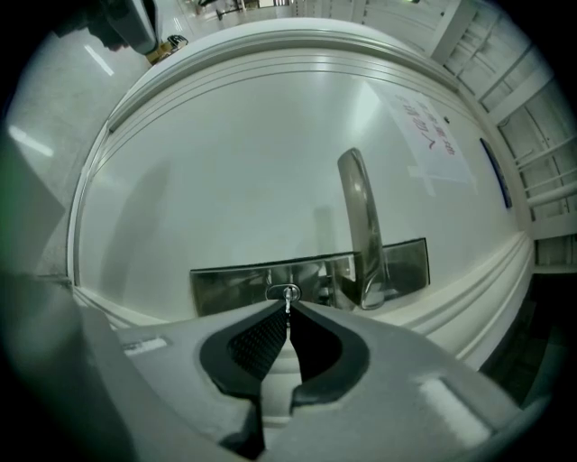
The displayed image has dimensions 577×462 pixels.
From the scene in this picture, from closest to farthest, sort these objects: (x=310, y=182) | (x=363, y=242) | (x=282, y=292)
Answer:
(x=363, y=242) < (x=282, y=292) < (x=310, y=182)

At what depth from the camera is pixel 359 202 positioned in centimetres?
9.8

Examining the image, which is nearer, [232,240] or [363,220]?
[363,220]

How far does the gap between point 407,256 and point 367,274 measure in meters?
0.109

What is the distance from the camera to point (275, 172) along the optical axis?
0.175 metres

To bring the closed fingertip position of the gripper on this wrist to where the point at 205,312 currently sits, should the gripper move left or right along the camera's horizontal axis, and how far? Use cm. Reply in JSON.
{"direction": "left", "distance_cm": 10.3}

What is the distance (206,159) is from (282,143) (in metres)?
0.128

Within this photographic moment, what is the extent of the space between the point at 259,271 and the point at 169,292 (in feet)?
0.522

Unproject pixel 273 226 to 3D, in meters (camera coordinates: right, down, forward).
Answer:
(-0.019, -0.004, 0.164)

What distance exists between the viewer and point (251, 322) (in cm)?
6.8

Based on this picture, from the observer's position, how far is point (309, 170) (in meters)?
0.173

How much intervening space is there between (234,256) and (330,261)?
11.4 cm

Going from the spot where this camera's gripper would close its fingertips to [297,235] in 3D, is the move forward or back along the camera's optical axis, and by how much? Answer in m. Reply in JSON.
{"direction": "forward", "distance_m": 0.054}

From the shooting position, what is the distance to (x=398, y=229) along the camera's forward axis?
15.3 centimetres

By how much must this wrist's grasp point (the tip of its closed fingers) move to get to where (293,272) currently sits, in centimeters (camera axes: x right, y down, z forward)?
(1.1, -0.6, 4.0)

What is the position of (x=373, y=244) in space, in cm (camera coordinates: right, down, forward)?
(6.3, 1.2, 9.2)

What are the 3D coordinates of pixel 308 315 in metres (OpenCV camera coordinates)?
(0.012, 0.055, 0.079)

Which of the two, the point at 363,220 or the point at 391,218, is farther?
the point at 391,218

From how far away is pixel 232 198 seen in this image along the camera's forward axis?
0.173 m

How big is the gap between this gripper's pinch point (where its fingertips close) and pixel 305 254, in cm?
6.0

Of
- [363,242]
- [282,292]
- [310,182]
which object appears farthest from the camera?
[310,182]

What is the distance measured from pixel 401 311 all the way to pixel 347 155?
0.629 feet

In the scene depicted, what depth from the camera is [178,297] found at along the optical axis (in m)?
0.155

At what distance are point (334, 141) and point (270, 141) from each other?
3.83 inches

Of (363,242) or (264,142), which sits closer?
(363,242)

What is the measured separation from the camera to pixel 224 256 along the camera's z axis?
161 millimetres

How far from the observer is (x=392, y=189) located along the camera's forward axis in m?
0.162
